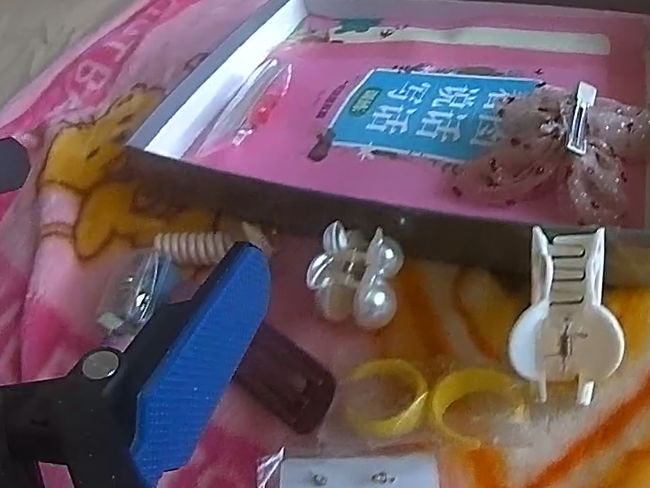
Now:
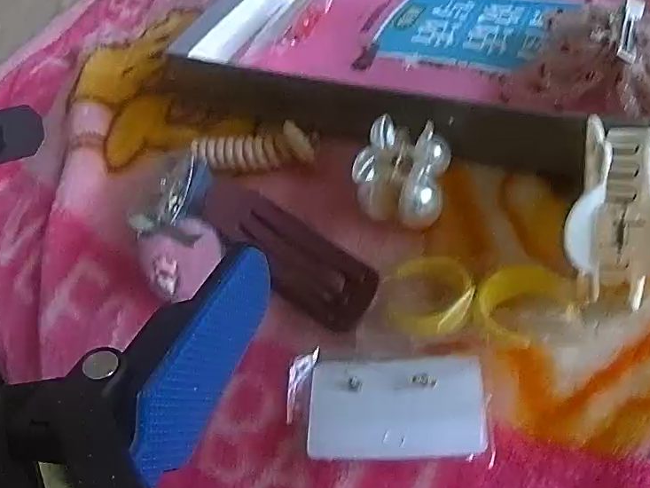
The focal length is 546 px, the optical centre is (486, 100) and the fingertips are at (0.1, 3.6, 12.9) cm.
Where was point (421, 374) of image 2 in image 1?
[380, 472]
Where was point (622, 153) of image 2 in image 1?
[568, 259]
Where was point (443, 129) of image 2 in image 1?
[394, 232]
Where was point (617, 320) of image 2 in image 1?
[568, 415]
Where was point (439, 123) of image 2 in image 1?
[389, 227]
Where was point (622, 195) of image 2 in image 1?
[569, 299]
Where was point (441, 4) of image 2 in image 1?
[396, 86]
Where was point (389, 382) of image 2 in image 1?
[352, 478]
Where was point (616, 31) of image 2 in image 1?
[567, 123]
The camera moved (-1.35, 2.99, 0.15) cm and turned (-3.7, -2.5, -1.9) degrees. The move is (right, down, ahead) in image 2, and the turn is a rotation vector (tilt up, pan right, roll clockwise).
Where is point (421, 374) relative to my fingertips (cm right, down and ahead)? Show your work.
Match in image 1: (380, 472)
Lens distortion: too large to triangulate
Depth ≈ 17.8 cm
Right of the camera ≈ -2.4 cm
Down from the camera ≈ 9.9 cm
Offset = (right, down, depth) − fingertips = (-2.4, 9.9, 17.8) − (0.1, 3.6, 12.9) = (-2.5, 6.3, 4.9) cm
Would closing now pinch that exact spot? no
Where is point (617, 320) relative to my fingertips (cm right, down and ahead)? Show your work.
Match in image 1: (568, 415)
Lens distortion: too large to triangulate
Depth ≈ 19.6 cm
Right of the camera ≈ 5.1 cm
Down from the camera ≈ 8.6 cm
Offset = (right, down, depth) − fingertips = (5.1, 8.6, 19.6) − (0.1, 3.6, 12.9) = (5.0, 5.0, 6.7) cm
Would closing now pinch that exact spot? no
